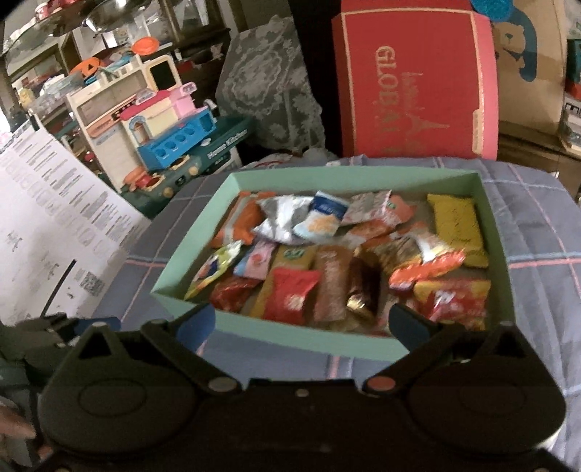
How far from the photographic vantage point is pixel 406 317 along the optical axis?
0.104 metres

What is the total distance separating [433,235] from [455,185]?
0.426 ft

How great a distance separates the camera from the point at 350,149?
567 millimetres

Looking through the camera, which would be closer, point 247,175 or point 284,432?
point 284,432

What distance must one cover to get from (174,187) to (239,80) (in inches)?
21.21

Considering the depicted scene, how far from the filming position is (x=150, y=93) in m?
0.699

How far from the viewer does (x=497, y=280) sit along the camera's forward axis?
222 millimetres

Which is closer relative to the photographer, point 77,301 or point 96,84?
point 77,301

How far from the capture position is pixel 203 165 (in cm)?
79.9

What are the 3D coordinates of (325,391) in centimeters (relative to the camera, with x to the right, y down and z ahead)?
(0.6, 3.4, 5.4)

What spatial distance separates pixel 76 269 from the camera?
0.429 m

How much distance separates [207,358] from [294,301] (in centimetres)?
12.5

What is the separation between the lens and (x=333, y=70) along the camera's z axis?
0.660m

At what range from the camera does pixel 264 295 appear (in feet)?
0.976

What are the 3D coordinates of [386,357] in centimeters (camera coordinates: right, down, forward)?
(7.8, 10.8, 22.1)

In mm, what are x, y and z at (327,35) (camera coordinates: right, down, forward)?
(73, -555, 580)

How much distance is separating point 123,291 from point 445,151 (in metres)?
0.654

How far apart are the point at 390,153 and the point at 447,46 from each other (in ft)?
0.874

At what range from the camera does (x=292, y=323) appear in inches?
9.92

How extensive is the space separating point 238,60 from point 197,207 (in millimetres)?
832

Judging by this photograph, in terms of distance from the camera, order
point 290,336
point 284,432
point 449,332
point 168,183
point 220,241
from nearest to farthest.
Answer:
1. point 284,432
2. point 449,332
3. point 290,336
4. point 220,241
5. point 168,183

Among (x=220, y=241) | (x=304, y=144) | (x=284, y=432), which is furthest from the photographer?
(x=304, y=144)

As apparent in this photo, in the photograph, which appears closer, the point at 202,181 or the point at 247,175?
the point at 247,175
